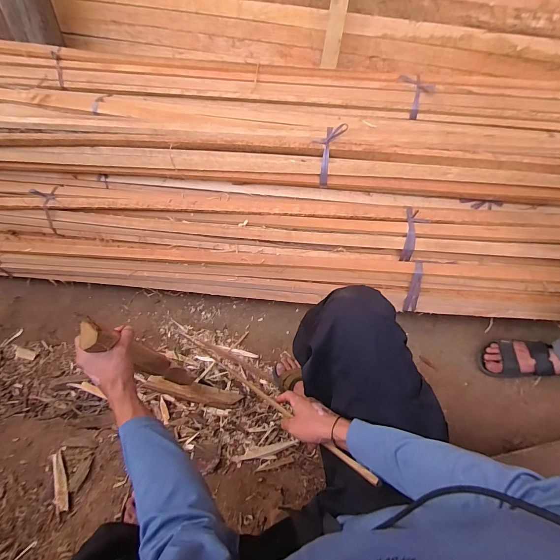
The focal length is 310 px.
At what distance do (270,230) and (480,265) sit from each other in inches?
21.70

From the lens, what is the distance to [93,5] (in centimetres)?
108.7

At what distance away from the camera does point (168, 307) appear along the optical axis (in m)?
1.019

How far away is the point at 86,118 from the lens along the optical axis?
2.895 feet

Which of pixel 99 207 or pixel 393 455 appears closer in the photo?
pixel 393 455

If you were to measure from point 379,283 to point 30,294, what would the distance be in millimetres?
1154

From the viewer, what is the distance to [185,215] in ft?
2.888

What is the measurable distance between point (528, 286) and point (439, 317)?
0.243 meters

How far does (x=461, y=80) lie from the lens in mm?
860

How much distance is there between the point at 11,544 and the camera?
2.179 feet

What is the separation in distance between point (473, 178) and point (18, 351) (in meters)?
1.453

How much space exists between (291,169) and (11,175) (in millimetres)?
853

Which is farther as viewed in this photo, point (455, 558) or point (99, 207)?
point (99, 207)

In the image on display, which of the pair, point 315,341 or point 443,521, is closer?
point 443,521

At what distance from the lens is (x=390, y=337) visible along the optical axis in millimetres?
476

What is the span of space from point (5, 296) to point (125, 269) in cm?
49.5

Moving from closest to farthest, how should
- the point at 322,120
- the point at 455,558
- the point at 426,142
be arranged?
the point at 455,558 < the point at 426,142 < the point at 322,120

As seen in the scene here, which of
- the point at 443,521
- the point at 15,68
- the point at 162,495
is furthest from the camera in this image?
the point at 15,68

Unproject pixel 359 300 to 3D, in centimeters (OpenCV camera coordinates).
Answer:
(12.5, 3.2, 48.2)

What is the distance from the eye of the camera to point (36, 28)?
3.421ft

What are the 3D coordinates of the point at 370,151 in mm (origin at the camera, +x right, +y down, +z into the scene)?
(232, -329, 784)

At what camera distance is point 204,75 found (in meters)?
0.946

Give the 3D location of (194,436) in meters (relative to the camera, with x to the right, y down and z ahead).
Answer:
(-0.234, 0.428, 0.838)
